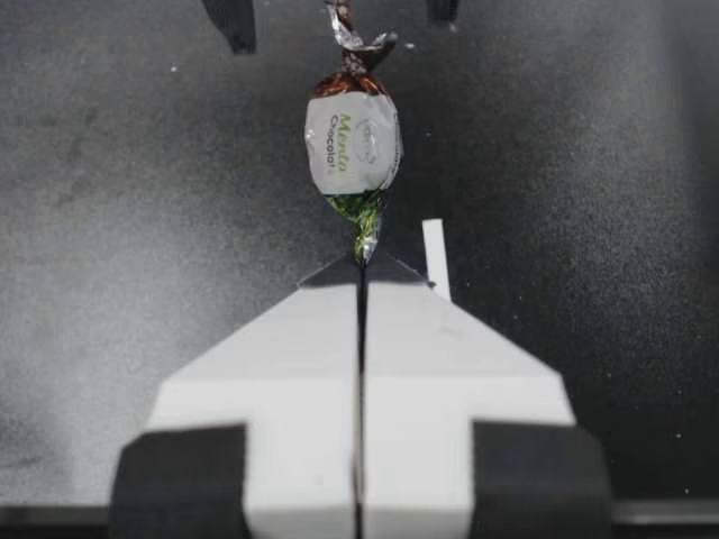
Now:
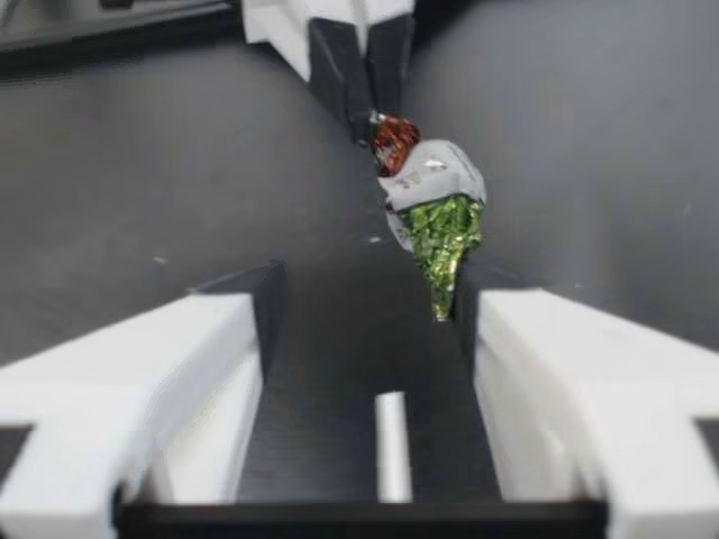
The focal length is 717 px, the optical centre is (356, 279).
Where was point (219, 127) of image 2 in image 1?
out of view
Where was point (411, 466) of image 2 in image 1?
[458, 298]
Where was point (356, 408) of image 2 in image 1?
[400, 237]
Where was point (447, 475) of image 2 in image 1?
[495, 307]
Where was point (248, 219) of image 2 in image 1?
[269, 20]
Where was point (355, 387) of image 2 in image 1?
[398, 215]
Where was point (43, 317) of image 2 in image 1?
[57, 139]
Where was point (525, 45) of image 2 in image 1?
out of view
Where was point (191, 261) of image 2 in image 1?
[210, 72]
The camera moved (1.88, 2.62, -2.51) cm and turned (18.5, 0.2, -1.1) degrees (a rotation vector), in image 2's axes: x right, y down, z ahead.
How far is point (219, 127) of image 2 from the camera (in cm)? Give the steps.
Same point in image 1: out of view, so can't triangulate
Estimated depth ≈ 50.1 cm
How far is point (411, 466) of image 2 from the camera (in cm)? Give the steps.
Same point in image 1: (458, 298)
Lens distortion: small
With the camera's turn undone = (458, 298) rotated by (-18.5, -0.2, 1.1) degrees = (459, 542)
Parallax in y = 542 - 466 = 76 px
Pixels from centre = 542 - 279 = 263 px
Depth = (focal length * move down - pixels from centre * move ahead) / parallax = (717 * 2.62 - 263 * (-2.51)) / 76 = (1878.54 - (-660.13)) / 76 = 2538.67 / 76 = 33.4 cm
